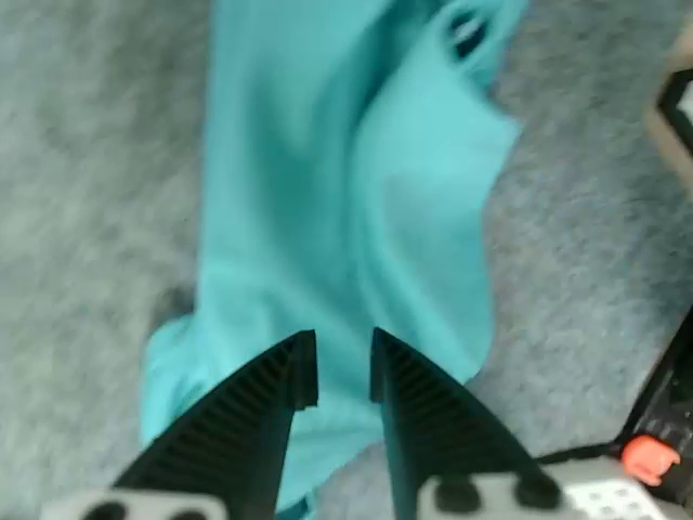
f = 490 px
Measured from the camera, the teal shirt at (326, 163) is 19.8 cm away.
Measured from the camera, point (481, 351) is 21.3 cm away.
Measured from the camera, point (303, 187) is 20.0 cm away.
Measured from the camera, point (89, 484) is 25.0 cm away.
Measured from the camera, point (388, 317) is 20.8 cm away.
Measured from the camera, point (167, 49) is 19.1 cm away.
